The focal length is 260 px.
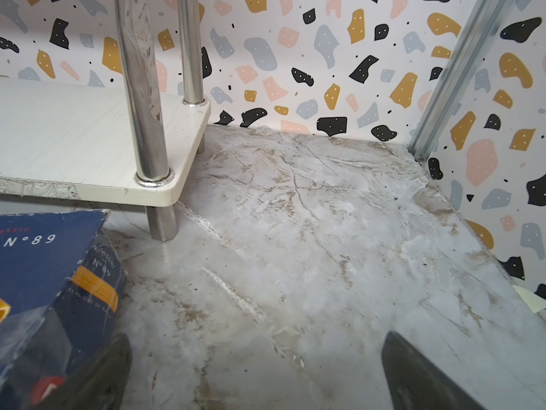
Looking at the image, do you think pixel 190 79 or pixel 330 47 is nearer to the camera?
pixel 190 79

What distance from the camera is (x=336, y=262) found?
0.25 m

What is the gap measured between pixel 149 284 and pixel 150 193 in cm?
7.1

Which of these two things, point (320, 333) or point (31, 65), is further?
point (31, 65)

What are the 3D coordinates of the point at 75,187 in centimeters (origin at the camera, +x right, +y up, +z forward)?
(-15.3, 1.3, 18.8)

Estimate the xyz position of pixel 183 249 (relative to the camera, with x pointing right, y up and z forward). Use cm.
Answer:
(-8.5, -3.9, 23.7)

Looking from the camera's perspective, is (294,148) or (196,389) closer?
(196,389)

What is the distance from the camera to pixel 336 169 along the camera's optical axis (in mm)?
379

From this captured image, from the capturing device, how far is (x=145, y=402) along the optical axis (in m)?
0.15

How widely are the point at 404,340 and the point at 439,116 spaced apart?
477mm

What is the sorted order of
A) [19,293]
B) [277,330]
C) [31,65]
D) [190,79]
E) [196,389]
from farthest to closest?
[31,65], [190,79], [277,330], [196,389], [19,293]

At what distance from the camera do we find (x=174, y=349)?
17.6cm

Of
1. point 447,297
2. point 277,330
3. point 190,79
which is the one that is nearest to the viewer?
point 277,330

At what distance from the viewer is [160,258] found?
227 millimetres

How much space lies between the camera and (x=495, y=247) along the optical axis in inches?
14.13

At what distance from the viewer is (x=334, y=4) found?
1.246ft

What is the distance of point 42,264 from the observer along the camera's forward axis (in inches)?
5.25

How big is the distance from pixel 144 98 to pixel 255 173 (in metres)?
0.20

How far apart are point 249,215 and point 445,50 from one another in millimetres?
407

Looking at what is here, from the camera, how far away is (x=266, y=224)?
0.28 meters

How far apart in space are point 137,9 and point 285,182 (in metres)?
0.23

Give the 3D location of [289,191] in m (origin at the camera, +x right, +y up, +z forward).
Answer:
(0.019, 0.016, 0.325)

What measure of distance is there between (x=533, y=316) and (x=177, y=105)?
412mm
